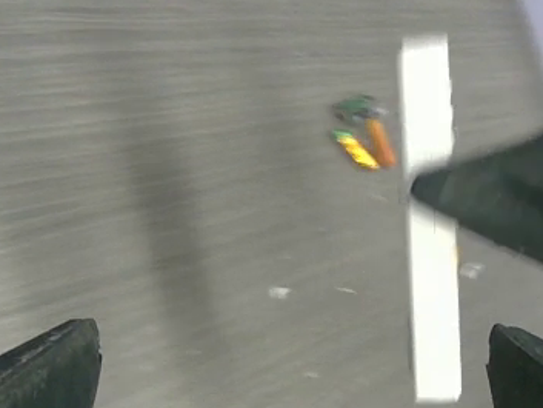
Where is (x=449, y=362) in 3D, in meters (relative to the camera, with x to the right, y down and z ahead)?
(0.074, 0.066, 0.268)

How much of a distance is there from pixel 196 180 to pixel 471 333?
29.9 centimetres

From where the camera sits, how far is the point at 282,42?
55.1 cm

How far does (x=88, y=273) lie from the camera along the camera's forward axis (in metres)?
0.40

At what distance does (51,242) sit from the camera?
388 millimetres

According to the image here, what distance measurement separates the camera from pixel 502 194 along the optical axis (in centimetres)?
25.9

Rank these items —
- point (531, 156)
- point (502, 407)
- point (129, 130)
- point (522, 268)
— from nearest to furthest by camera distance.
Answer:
point (502, 407), point (531, 156), point (129, 130), point (522, 268)

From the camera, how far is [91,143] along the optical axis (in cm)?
42.1

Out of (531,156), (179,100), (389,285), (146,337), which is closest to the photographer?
(531,156)

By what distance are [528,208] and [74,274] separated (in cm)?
25.6

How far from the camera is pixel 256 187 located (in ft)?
1.61

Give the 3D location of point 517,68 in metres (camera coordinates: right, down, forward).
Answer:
(0.290, -0.159, 0.779)

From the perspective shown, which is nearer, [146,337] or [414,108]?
[414,108]

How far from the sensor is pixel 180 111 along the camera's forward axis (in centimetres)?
47.0

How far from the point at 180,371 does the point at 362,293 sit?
0.575 ft

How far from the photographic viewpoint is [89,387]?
14.3 cm

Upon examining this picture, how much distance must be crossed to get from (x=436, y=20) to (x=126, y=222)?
0.43m

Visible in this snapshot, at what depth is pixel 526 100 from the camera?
2.533ft

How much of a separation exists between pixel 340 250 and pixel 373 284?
4.1cm

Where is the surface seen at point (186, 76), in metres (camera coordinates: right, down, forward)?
(-0.059, -0.090, 0.482)

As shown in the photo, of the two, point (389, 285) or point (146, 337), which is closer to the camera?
point (146, 337)

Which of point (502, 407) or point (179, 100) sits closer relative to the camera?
point (502, 407)

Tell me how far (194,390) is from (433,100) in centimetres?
24.2
